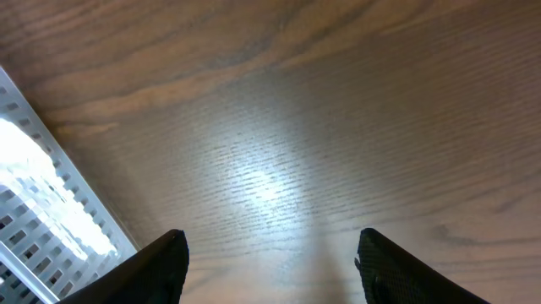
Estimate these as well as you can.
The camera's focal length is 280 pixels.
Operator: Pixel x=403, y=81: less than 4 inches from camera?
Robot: No
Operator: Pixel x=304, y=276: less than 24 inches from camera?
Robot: Yes
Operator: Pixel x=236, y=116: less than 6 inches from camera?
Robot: No
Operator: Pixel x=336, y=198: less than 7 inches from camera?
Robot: No
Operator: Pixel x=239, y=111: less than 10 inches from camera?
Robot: Yes
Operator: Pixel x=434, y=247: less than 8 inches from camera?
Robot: No
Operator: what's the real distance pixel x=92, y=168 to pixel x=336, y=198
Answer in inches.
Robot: 8.9 inches
